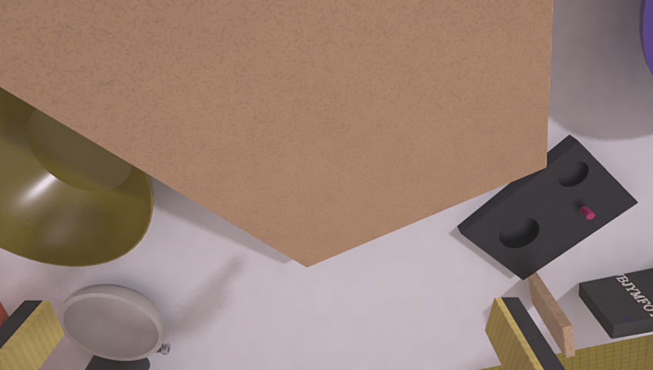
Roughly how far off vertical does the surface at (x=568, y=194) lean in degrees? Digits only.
90
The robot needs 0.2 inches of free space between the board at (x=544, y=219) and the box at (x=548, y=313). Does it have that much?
Yep
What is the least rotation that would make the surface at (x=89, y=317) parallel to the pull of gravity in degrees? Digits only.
53
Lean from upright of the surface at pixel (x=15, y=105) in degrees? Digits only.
41
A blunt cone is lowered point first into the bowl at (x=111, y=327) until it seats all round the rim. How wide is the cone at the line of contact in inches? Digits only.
3.0
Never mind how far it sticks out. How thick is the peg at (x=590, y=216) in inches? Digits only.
0.2
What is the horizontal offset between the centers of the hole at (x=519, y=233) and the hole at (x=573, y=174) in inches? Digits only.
2.2
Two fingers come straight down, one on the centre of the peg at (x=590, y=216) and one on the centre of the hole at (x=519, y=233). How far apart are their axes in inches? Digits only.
1.8
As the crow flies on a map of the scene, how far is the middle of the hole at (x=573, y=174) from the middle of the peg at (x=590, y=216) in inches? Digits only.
1.3
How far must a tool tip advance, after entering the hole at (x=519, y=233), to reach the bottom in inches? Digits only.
0.3
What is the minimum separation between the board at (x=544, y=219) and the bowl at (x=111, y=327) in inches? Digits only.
9.9
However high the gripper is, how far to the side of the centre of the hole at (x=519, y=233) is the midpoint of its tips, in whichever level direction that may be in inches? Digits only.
7.2
